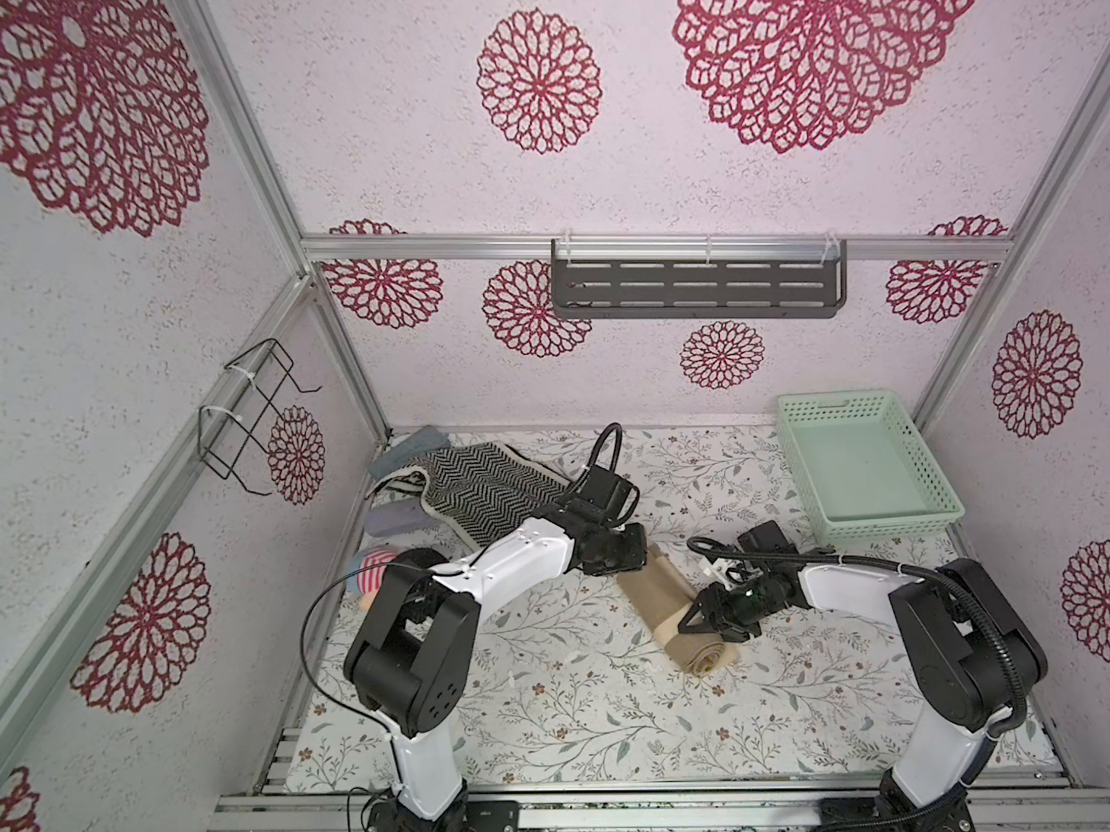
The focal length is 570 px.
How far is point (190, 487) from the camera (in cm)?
69.1
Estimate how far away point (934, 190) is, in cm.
89.7
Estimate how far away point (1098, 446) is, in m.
0.820
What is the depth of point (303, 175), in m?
0.873
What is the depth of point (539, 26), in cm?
73.1
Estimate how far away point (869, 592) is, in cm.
60.0
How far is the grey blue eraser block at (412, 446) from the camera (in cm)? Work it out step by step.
Opposite edges: (378, 461), (445, 432)
Actual size ≈ 14.6 cm
Apparent size = √((445 − 378)² + (461 − 432)²) = 73 px
Distance from the camera = focal length × actual size ÷ apparent size = 570 × 14.6 ÷ 73 = 114.0 cm
